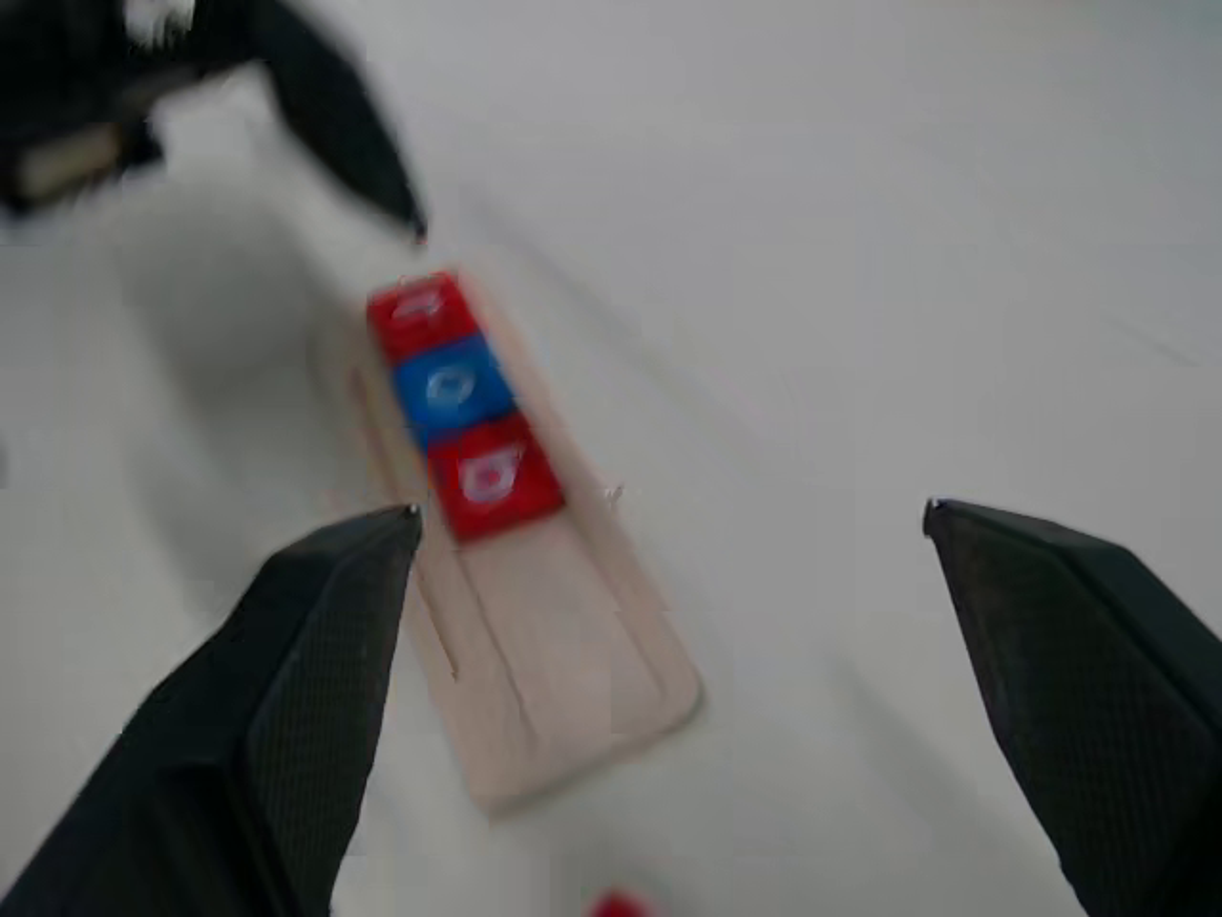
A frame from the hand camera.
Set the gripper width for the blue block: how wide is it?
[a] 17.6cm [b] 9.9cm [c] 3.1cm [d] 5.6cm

c

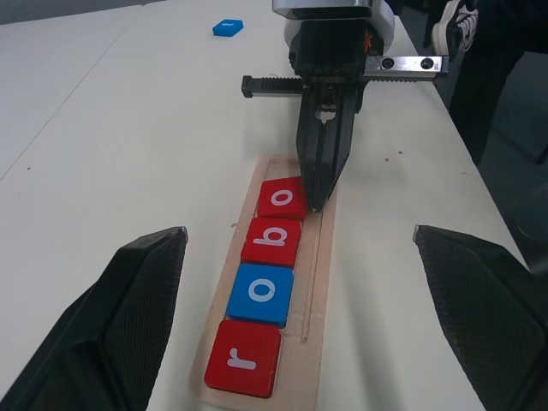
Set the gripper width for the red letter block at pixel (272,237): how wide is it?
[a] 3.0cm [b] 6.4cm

a

